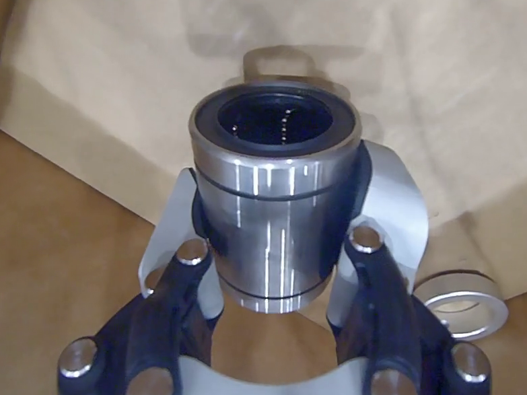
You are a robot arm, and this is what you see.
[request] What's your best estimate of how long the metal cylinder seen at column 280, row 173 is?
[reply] Estimated 79 mm.
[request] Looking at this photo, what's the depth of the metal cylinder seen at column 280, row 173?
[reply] 85 mm, roughly.
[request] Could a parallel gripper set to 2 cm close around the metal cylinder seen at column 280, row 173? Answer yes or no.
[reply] No.
